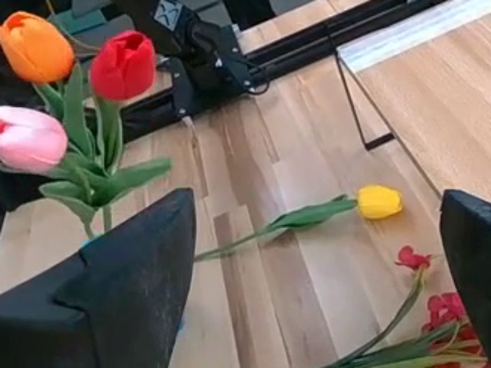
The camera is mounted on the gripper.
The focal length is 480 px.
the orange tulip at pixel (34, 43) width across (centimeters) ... 5
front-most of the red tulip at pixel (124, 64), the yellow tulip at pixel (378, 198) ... red tulip
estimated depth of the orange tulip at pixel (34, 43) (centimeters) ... 31
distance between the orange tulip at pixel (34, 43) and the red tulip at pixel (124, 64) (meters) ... 0.06
